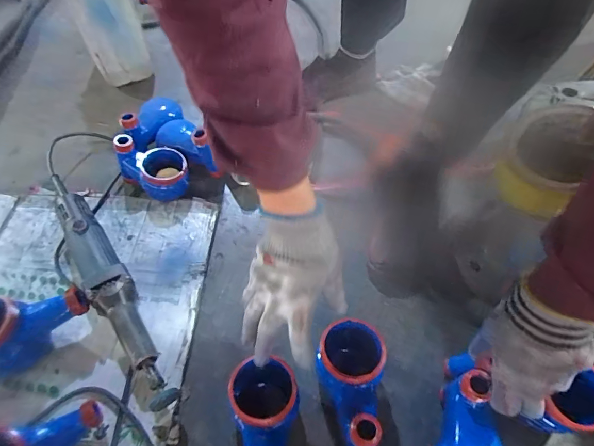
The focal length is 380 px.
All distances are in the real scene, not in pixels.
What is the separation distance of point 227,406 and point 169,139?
1.559 feet

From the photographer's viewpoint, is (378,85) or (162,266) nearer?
(162,266)

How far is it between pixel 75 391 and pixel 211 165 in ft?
1.379

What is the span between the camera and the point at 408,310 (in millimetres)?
571

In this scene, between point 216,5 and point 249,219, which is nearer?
point 216,5

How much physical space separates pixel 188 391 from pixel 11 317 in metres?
0.241

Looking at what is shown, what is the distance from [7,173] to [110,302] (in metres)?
0.429

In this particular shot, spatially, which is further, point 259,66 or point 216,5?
point 259,66

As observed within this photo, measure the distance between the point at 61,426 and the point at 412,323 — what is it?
47.3 cm

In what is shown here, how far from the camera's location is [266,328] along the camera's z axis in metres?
0.398

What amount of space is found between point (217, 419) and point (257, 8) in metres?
0.467

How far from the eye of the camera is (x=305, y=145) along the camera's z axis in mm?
323

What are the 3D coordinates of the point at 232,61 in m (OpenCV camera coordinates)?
(-0.043, -0.106, 0.248)

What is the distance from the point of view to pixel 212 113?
11.05 inches

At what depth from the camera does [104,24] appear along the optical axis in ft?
2.422

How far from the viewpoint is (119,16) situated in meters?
0.731

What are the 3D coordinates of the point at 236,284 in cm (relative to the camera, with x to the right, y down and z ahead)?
(-9.7, 9.7, 59.4)

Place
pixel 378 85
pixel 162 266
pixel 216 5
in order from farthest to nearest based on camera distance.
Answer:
pixel 378 85 → pixel 162 266 → pixel 216 5

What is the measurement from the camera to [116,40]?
76.9 cm

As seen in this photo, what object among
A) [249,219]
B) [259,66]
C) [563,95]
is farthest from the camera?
[249,219]

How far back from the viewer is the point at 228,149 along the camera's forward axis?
0.322 m

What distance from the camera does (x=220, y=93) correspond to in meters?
0.268

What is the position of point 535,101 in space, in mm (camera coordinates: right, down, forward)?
(280, -143, 461)
